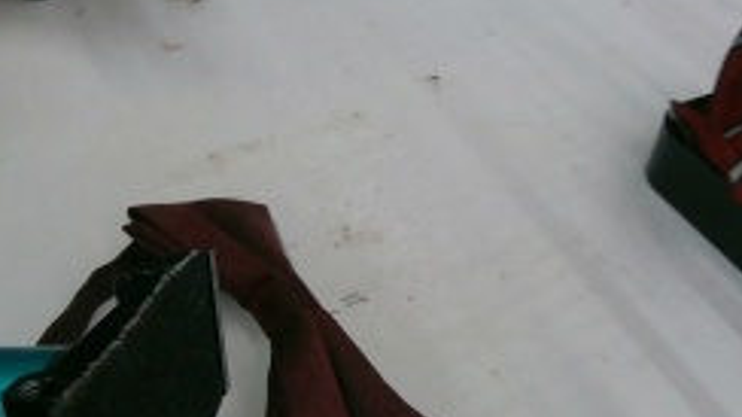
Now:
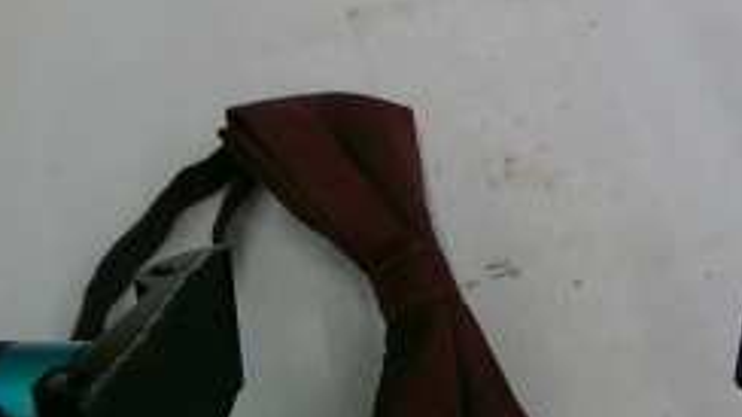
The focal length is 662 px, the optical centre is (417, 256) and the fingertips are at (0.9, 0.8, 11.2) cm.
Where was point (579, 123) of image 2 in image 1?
[392, 197]
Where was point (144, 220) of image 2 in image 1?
[69, 310]
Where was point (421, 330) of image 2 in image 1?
[294, 330]
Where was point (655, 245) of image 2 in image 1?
[462, 262]
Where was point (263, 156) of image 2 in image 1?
[159, 242]
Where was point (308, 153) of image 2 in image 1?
[193, 234]
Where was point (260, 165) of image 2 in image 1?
[157, 250]
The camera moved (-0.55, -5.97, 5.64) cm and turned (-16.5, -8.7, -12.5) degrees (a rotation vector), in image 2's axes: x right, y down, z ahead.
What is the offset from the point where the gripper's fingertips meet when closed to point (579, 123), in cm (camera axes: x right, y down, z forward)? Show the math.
In image 1: (392, 197)
Lens distortion: small
Corrected for the turn = (392, 197) rotated by (16.5, 8.7, 12.5) degrees = (531, 1)
Disparity in y = 1 − 123 = -122 px
Pixels from centre = 1 − 256 = -255 px
Depth = (focal length × move down − pixels from centre × move ahead) ÷ disparity = (662 × (-5.97) − (-255) × 5.64) ÷ (-122) = (-3952.14 − (-1438.2)) ÷ (-122) = -2513.94 ÷ (-122) = 20.6 cm
Right of the camera = (x − centre x) × depth ÷ focal length = (579 − 417) × 20.6 ÷ 662 = 5.0 cm
Down from the camera = (y − centre y) × depth ÷ focal length = (123 − 256) × 20.6 ÷ 662 = -4.1 cm
From the fingertips = (right, down, depth) − fingertips = (5.0, -4.1, 20.6) − (0.9, 0.8, 11.2) = (4.1, -4.9, 9.4) cm
Would closing now pinch that exact spot? no
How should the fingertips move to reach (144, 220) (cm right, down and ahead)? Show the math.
In image 1: (69, 310)
Lens distortion: small
Corrected for the turn = (69, 310) rotated by (16.5, 8.7, 12.5) degrees = (197, 57)
Disparity in y = 57 − 220 = -163 px
Pixels from centre = 57 − 256 = -199 px
Depth = (focal length × move down − pixels from centre × move ahead) ÷ disparity = (662 × (-5.97) − (-199) × 5.64) ÷ (-163) = (-3952.14 − (-1122.36)) ÷ (-163) = -2829.78 ÷ (-163) = 17.4 cm
Right of the camera = (x − centre x) × depth ÷ focal length = (144 − 417) × 17.4 ÷ 662 = -7.2 cm
Down from the camera = (y − centre y) × depth ÷ focal length = (220 − 256) × 17.4 ÷ 662 = -0.9 cm
From the fingertips = (right, down, depth) − fingertips = (-7.2, -0.9, 17.4) − (0.9, 0.8, 11.2) = (-8.1, -1.7, 6.2) cm
Would closing now pinch that exact spot? no
